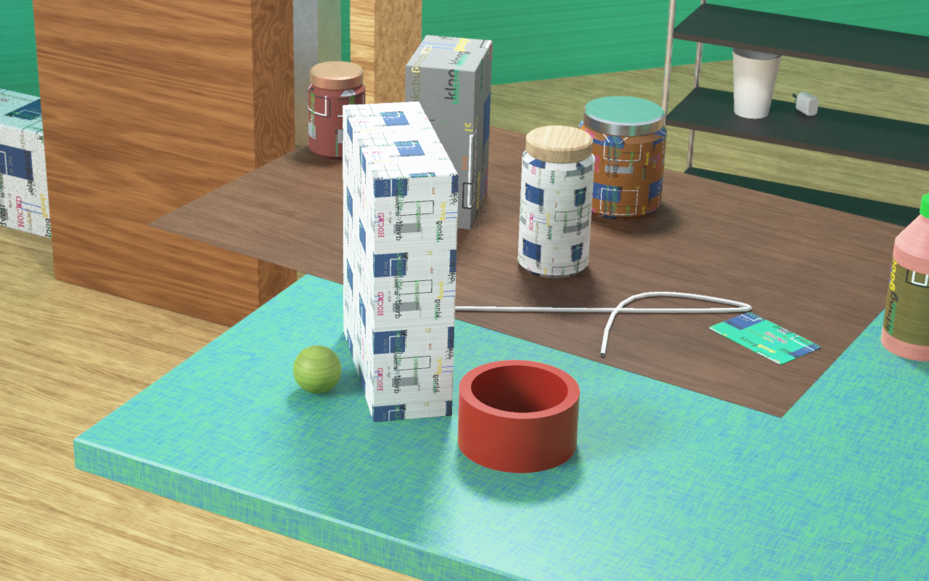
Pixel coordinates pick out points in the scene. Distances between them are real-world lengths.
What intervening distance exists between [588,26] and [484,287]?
3.111m

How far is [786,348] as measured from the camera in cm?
159.2

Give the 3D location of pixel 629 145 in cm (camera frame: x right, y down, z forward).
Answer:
(16.3, -14.3, 179.7)

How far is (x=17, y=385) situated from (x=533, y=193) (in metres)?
1.765

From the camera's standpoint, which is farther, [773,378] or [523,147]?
[523,147]

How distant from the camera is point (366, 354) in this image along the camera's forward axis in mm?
1471

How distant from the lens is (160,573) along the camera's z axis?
2.702m

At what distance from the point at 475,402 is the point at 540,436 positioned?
5.6cm

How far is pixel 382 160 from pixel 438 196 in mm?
54

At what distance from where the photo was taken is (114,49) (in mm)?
3289

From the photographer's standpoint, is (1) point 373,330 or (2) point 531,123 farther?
(2) point 531,123

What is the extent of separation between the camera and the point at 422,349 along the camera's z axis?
1441mm

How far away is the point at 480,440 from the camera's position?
1398 mm

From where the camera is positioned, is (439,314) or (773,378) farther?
(773,378)

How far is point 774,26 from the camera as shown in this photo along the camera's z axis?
3.101m

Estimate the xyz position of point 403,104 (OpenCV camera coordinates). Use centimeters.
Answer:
(-5.0, -15.5, 151.5)

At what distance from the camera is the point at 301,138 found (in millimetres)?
4242
